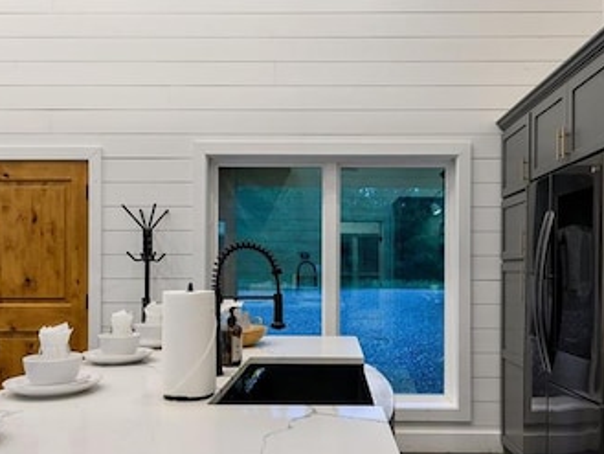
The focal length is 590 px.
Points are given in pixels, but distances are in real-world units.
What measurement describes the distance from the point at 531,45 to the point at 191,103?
2438 millimetres

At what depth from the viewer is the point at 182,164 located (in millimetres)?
4286

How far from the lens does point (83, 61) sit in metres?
4.37

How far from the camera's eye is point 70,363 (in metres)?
1.69

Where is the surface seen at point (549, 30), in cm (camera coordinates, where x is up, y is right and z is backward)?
(137, 175, -418)

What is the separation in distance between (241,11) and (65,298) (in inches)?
93.9

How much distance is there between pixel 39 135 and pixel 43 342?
297 cm

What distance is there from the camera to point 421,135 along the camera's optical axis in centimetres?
419

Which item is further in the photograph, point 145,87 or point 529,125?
point 145,87

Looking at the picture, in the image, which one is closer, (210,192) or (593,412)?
(593,412)

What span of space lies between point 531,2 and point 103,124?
3.14 m

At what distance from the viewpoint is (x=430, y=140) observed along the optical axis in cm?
417

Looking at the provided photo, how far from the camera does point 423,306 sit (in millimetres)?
4299

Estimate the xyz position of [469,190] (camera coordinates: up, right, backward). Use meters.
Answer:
(0.25, 1.18, -4.12)

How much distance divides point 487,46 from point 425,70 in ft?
1.54

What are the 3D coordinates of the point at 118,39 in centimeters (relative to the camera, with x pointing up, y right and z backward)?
(131, -129, -437)

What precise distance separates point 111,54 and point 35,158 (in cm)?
91

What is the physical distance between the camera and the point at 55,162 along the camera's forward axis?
14.2 feet

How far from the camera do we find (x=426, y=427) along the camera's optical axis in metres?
4.03

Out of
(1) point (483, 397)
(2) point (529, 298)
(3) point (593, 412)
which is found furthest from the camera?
(1) point (483, 397)

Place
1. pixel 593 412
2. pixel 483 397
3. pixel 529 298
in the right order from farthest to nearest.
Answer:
pixel 483 397, pixel 529 298, pixel 593 412

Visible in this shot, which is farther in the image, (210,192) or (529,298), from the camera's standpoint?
(210,192)

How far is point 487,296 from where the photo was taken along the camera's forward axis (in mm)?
4077
